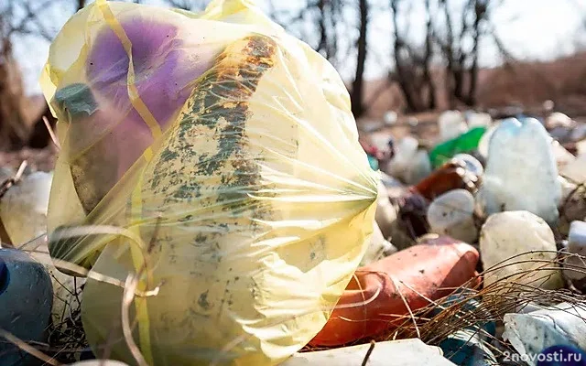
Straight-line distance, the orange plastic debris near (397, 289) to the spot at pixel (59, 190)? Looks like 40.3 cm.
How much more distant than the spot at pixel (166, 159) is the orange plastic debris near (397, 289)? The orange plastic debris near (397, 289) sits 14.6 cm further back.
Depth comparison between the white plastic fragment near (521, 171) and the spot at pixel (124, 143): which is farther? My answer is the white plastic fragment near (521, 171).
I want to know how far the spot at pixel (59, 190) is from the camera. Estimated at 101.2 cm.
What depth would a depth sensor at the camera report for the spot at pixel (158, 243)? About 89.2 cm from the camera.
